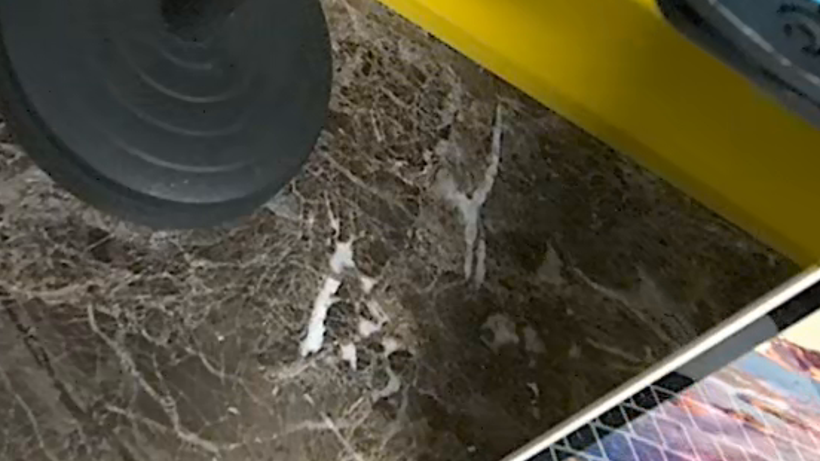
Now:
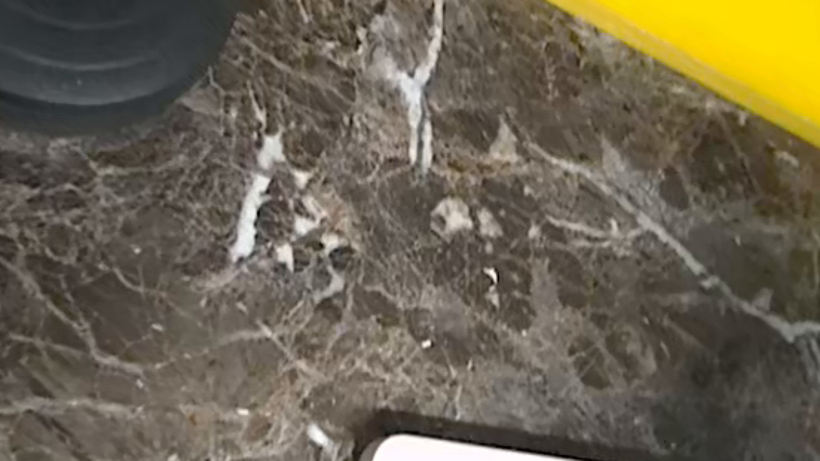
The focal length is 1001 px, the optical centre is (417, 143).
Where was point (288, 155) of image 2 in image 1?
[357, 261]
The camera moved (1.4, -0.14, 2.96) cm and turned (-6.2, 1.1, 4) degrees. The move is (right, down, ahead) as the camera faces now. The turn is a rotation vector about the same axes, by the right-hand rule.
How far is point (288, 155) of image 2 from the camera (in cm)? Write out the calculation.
Same point in image 1: (357, 261)
Lens distortion: small
Corrected for the turn = (357, 261) rotated by (6.2, -1.1, -4) degrees = (343, 157)
Disparity in x = 343 - 288 = 55 px
Pixels from centre = 343 - 417 = -74 px
Depth = (focal length · move right - pixels from centre · move ahead) / disparity = (1001 · 1.4 - (-74) · 2.96) / 55 = (1401.4 - (-219.04)) / 55 = 1620.44 / 55 = 29.5 cm
